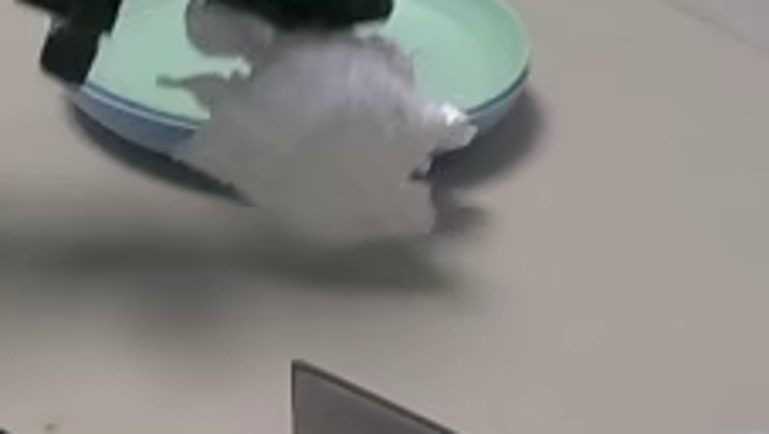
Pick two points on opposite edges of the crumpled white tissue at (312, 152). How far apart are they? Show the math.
Real span ≈ 6.4 cm
Endpoints: (297, 235), (335, 32)
Apparent span = √((335 - 297)² + (235 - 32)²) = 207 px
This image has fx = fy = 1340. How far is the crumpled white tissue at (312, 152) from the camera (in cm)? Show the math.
Depth = focal length · real span / apparent span = 1340 · 6.4 / 207 = 41.4 cm
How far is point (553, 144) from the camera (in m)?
0.517
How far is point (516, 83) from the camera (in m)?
0.486
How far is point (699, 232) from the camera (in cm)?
46.1
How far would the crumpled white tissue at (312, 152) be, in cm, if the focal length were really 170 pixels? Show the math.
Depth = focal length · real span / apparent span = 170 · 6.4 / 207 = 5.3 cm
